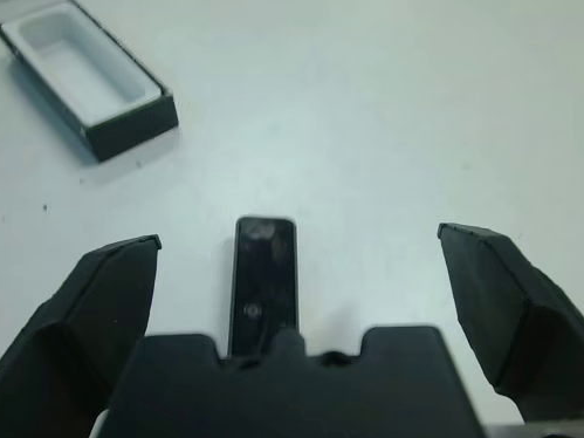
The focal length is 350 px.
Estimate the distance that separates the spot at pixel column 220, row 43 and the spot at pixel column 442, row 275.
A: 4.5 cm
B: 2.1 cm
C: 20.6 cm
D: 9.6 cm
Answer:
C: 20.6 cm
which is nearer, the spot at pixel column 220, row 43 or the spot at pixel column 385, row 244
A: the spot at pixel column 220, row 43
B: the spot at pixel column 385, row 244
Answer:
B: the spot at pixel column 385, row 244
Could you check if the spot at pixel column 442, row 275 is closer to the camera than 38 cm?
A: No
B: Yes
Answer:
B: Yes
